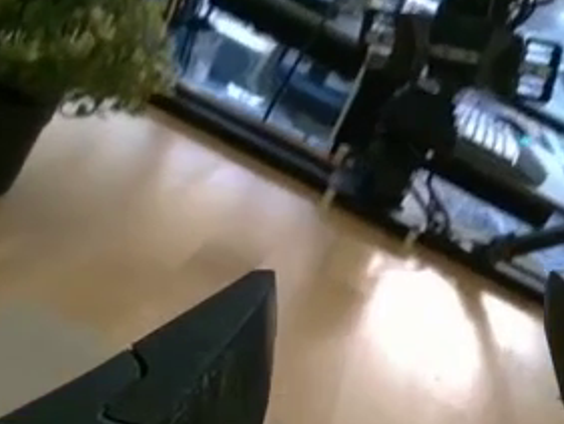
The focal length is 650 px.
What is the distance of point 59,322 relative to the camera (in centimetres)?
38.1

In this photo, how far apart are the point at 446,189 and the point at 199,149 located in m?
0.475

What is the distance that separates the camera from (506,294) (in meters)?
0.739

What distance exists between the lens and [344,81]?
104.2 centimetres

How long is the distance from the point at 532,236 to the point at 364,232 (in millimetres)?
201

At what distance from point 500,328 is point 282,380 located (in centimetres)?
31.3

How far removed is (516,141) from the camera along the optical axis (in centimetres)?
122.2

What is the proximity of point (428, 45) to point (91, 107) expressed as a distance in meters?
0.292

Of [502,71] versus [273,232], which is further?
[273,232]

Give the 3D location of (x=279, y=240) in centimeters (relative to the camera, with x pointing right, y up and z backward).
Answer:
(0.0, -2.6, -60.8)

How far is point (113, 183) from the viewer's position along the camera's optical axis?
56.6 centimetres

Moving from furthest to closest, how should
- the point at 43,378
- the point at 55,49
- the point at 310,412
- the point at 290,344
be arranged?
the point at 290,344 > the point at 310,412 > the point at 55,49 > the point at 43,378

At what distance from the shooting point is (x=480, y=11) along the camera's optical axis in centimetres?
56.3

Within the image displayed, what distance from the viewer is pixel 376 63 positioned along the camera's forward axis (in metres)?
0.596

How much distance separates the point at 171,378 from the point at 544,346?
65.2cm

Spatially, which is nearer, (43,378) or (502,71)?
(43,378)

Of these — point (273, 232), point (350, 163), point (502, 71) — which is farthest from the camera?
point (350, 163)

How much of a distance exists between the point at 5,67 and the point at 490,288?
1.817ft

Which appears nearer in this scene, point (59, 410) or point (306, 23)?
point (59, 410)

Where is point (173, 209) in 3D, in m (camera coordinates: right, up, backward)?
(-0.090, 0.002, -0.571)

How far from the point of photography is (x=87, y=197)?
526 millimetres

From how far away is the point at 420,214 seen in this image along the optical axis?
77.2 cm

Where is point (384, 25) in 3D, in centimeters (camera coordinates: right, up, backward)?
(9.6, 17.3, -59.1)
